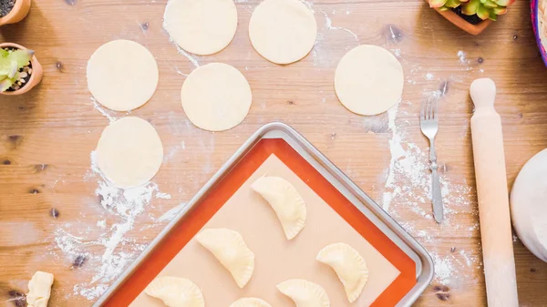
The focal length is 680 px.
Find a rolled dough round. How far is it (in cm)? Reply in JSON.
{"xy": [122, 75], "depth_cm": 104.5}
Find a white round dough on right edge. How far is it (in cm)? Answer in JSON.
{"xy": [368, 80], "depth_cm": 104.6}
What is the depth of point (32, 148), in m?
1.040
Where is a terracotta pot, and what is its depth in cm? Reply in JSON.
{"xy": [464, 23], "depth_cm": 101.5}
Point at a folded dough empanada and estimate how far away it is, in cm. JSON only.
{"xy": [230, 252], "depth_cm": 98.8}
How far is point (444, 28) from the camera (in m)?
1.052
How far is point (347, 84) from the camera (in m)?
1.041
